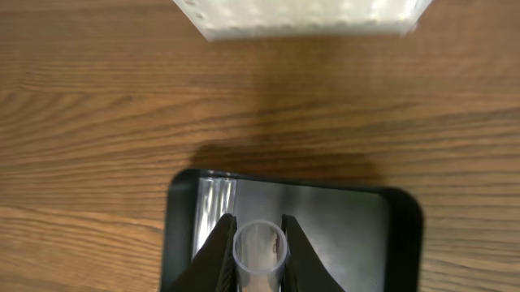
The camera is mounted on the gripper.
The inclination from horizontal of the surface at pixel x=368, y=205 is 2°.
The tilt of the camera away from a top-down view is 11°.
